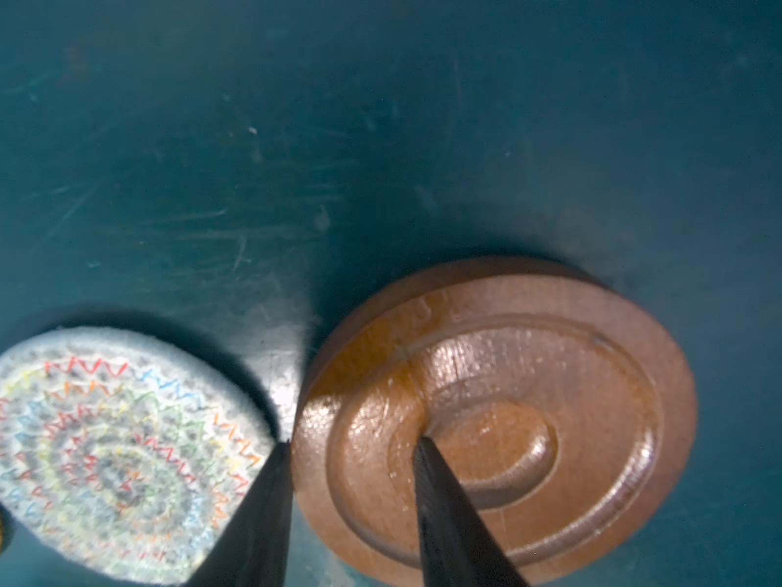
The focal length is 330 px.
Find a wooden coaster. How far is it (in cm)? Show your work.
Location: (499, 357)
Edges: (296, 425), (695, 416)
Apparent span = √((695 - 296)² + (425 - 416)²) = 399 px
Real span ≈ 10.3 cm
Distance = focal length × real span / apparent span = 330 × 10.3 / 399 = 8.5 cm
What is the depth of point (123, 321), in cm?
10.0
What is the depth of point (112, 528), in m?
0.124
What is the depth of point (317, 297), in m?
0.092
